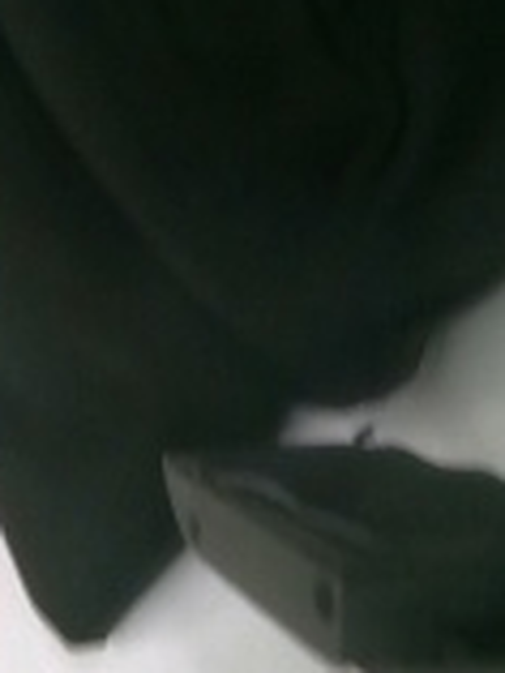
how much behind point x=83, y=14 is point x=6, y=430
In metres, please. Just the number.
0.030
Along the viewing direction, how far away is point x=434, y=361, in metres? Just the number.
0.121
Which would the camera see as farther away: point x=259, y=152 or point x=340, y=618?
point x=259, y=152
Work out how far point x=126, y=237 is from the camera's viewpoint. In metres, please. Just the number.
0.122
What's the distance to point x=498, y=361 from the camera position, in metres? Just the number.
0.127
